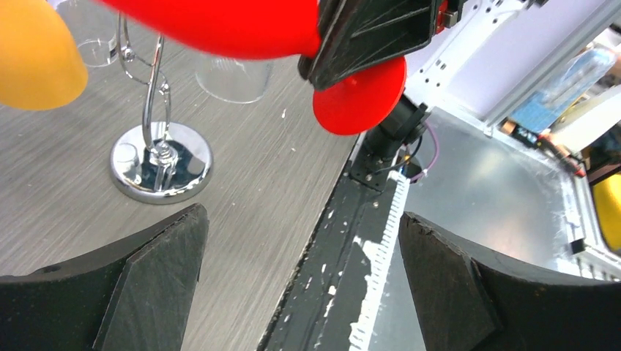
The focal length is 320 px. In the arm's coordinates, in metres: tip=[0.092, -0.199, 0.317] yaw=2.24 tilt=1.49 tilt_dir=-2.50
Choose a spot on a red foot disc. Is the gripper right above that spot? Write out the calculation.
Red foot disc: pixel (357, 102)
Spot straight below the gripper: (235, 328)
Offset right in the image ≈ 0.036 m
Offset up in the image ≈ 0.091 m
Image right, in the arm's axes = (cos(yaw), sin(yaw)) = (cos(2.24), sin(2.24)) = (-0.620, 0.784)
Image up, in the arm's axes = (-sin(yaw), cos(yaw)) = (-0.784, -0.620)
Move = offset right × image right + offset up × image up = 0.036 × (-0.620, 0.784) + 0.091 × (-0.784, -0.620) = (-0.094, -0.028) m
Goal = tip + move = (0.092, -0.199) + (-0.094, -0.028) = (-0.002, -0.227) m
Length of the move = √((-0.094)² + (-0.028)²) = 0.098 m
Lined up (within 0.02 m)? 0.098 ≥ 0.02, so no
